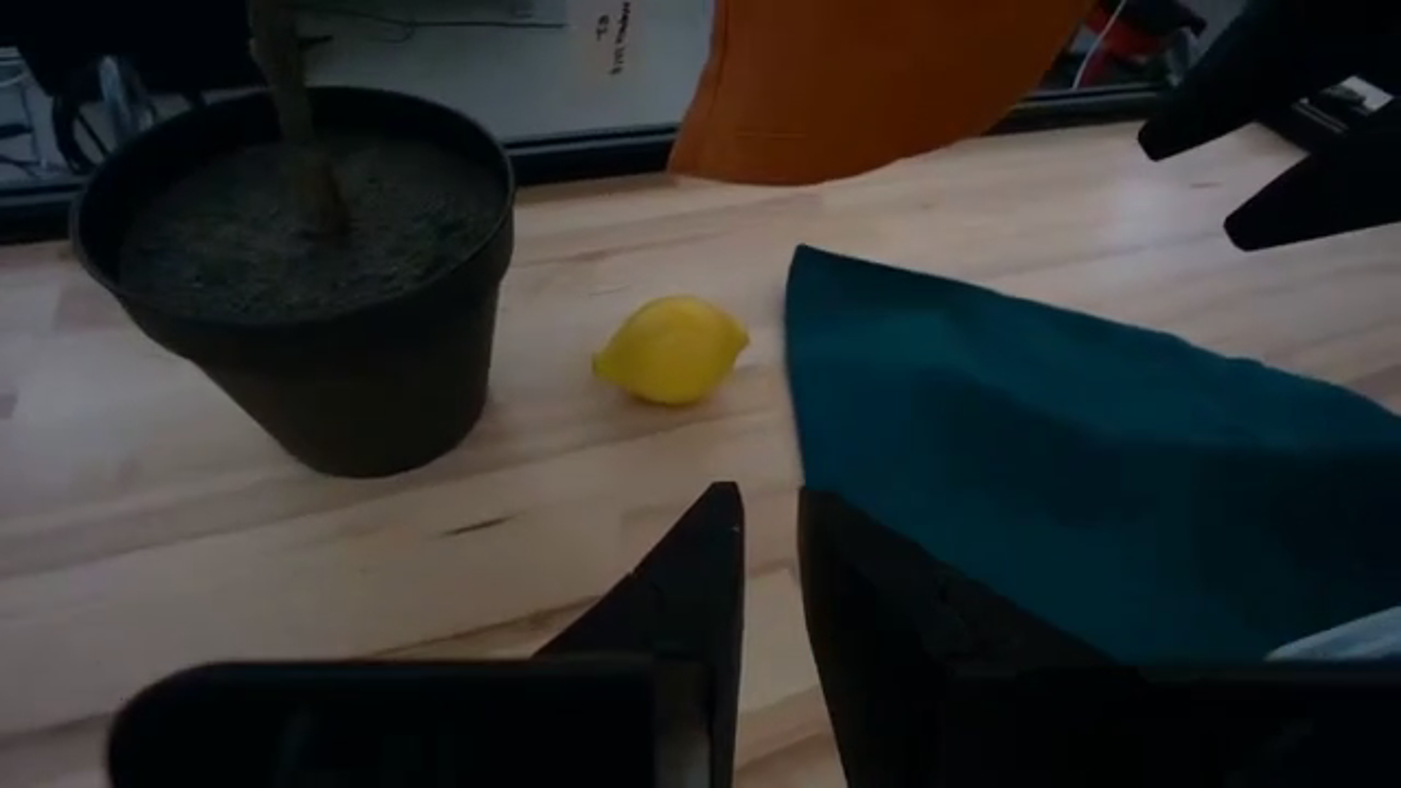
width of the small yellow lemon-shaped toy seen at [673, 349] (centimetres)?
Maybe 4.3 cm.

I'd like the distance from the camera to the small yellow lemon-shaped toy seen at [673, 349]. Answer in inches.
10.9 in.

